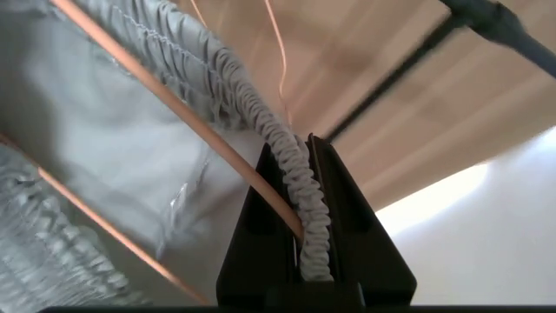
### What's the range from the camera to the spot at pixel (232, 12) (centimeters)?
The depth is 65.4 cm.

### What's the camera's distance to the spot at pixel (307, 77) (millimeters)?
829 mm or so.

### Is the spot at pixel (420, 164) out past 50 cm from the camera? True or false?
true

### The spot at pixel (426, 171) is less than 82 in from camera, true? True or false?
true

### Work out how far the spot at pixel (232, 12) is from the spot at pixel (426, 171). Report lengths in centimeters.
Approximately 91.0 cm.

